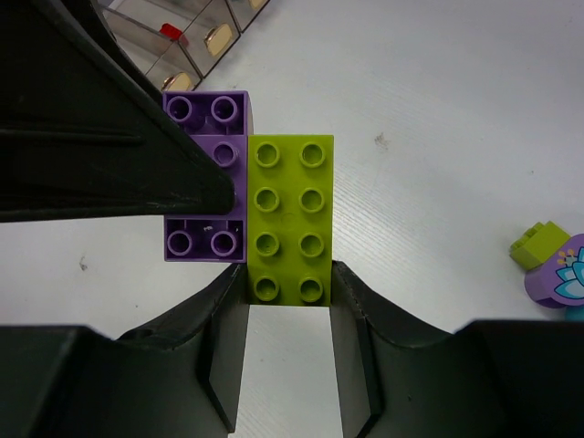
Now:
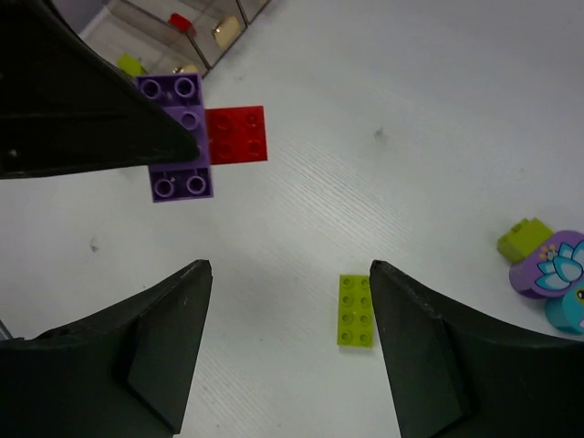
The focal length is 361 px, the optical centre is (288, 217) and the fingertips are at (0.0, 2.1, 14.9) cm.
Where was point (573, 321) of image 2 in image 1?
out of view
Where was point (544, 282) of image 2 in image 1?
[564, 290]
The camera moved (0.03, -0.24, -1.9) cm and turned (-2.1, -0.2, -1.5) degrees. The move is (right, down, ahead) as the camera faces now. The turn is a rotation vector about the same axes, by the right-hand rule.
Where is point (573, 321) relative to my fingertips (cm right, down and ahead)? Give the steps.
Match in image 1: out of view, so can't triangulate
Estimated depth ≈ 27.4 cm
Right of the camera ≈ 22.0 cm
Down from the camera ≈ 8.0 cm
From the fingertips = (right, down, depth) - fingertips = (22.0, 8.0, 27.4) - (0.0, 2.1, 14.9) = (22.0, 5.9, 12.5) cm
Between the fingers? no
